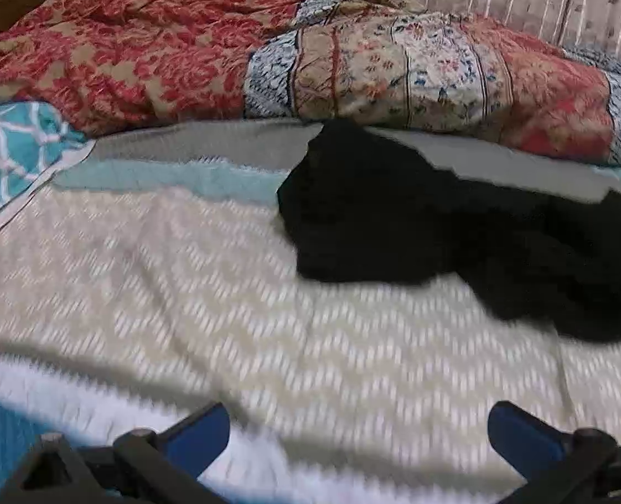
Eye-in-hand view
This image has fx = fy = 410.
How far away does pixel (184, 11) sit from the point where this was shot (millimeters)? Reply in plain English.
The distance from the camera to pixel (184, 11) is 837 millimeters.
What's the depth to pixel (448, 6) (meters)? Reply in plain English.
In this image, the depth of pixel (448, 6) is roughly 1.069 meters.
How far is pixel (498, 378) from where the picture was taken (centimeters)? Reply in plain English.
The distance between the lens and pixel (498, 378) is 27.4 centimeters.
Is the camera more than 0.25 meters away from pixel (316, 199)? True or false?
True.
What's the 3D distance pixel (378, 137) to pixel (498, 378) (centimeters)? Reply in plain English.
Going straight from pixel (378, 137) to pixel (498, 378) covers 26.4 centimeters.
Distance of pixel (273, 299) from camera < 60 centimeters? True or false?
True.
